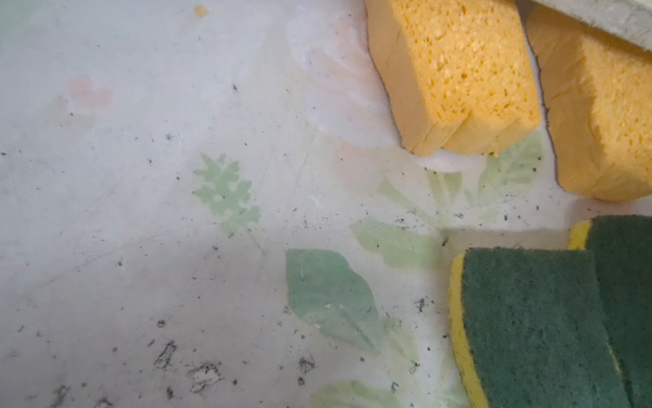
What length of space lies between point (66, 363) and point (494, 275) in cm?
16.4

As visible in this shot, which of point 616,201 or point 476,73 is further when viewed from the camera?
point 616,201

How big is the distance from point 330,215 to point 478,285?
2.77 inches

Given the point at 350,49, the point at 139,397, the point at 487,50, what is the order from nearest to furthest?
the point at 139,397 → the point at 487,50 → the point at 350,49

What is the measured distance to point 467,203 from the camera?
179 mm

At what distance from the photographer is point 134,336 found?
5.89 inches

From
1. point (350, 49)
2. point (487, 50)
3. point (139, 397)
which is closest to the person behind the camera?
point (139, 397)

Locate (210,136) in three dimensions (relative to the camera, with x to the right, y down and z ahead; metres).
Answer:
(-0.048, -0.026, 0.176)

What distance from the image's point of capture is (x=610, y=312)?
14.9 centimetres

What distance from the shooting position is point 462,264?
0.492 feet

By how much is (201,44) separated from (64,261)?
102mm

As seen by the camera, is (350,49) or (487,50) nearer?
(487,50)

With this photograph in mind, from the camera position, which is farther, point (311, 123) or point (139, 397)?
point (311, 123)

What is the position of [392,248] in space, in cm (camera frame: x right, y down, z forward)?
(3.1, 2.0, 16.9)

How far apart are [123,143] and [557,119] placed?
20.8 centimetres

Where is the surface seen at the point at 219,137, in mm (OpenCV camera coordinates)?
(-44, -26, 176)

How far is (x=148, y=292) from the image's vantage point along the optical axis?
6.09 inches

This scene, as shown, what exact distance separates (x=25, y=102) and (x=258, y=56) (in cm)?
9.2

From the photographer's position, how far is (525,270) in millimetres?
150

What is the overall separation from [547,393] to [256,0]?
214 mm

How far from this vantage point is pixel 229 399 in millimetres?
145

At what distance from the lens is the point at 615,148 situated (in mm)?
160

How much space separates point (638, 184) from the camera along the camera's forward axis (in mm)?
161
